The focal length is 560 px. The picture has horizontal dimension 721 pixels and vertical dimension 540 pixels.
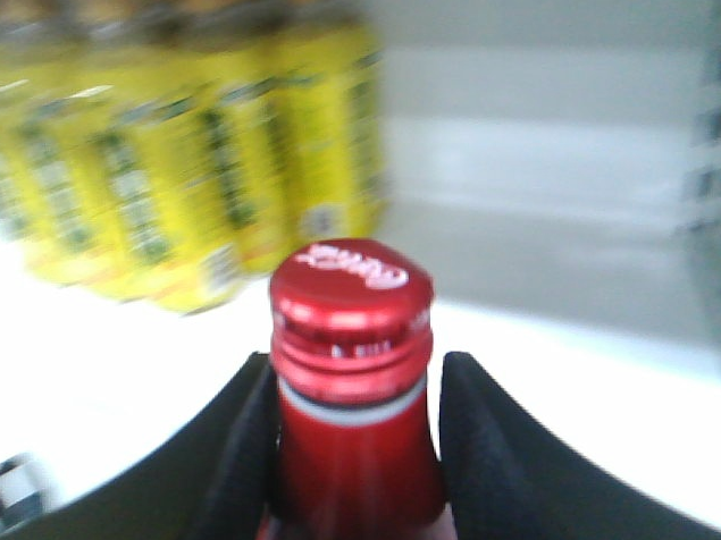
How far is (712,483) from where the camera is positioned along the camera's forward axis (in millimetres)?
261

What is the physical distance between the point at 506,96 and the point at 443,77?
5.8 cm

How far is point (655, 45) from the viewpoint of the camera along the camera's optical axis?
41.9 cm

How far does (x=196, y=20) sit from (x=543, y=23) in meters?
0.265

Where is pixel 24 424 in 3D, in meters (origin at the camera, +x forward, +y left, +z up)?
(0.361, 0.213, -0.098)

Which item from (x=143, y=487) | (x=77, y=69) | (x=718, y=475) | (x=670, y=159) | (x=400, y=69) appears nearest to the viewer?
(x=143, y=487)

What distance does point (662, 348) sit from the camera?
34.7 cm

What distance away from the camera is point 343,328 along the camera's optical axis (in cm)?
8.4

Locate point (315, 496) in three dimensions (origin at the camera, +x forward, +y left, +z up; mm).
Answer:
(68, 5, -27)

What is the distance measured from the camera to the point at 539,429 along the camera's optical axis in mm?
84

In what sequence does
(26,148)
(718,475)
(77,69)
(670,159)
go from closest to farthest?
(718,475) < (77,69) < (26,148) < (670,159)

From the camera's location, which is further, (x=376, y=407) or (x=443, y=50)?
(x=443, y=50)

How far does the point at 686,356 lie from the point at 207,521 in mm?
349

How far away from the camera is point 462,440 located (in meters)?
0.091

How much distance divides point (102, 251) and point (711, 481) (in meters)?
0.375

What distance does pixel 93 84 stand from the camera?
32.6 centimetres

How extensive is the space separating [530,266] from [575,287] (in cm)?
4.1

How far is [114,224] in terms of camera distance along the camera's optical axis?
366mm

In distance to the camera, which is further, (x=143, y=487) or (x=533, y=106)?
(x=533, y=106)

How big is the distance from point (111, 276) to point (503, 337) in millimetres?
272

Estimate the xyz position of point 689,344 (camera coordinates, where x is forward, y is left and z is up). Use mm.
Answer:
(351, -203, -46)

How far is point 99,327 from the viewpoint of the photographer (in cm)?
38.8

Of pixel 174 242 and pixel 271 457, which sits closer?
pixel 271 457
